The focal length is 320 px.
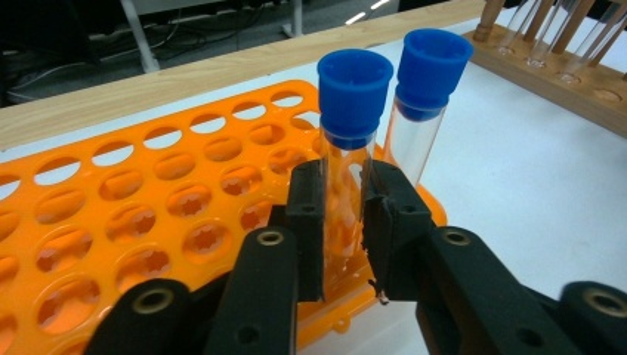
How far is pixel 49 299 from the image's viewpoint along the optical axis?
0.335 ft

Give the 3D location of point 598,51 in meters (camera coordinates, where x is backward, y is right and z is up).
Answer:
(-0.252, 0.225, 0.101)

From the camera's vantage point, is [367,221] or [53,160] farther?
[53,160]

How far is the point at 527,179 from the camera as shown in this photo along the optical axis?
206 millimetres

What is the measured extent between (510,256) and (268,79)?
22.5 centimetres

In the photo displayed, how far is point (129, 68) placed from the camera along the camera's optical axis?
4.970 feet

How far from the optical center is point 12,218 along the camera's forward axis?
0.123m

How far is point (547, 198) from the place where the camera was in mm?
196

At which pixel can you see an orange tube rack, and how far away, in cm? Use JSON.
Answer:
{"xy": [148, 206], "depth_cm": 12.7}

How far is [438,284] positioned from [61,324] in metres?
0.110

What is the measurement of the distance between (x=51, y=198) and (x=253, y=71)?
23.8 centimetres

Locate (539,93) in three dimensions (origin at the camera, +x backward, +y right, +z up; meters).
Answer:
(-0.273, 0.193, 0.072)

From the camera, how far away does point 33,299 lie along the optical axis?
0.101m

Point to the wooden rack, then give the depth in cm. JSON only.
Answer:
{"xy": [562, 73], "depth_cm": 27.3}

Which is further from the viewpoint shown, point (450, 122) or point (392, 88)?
point (392, 88)

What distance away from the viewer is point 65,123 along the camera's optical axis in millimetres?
270

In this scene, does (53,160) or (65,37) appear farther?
(65,37)

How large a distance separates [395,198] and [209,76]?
0.975 feet

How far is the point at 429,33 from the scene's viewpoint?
0.263 ft
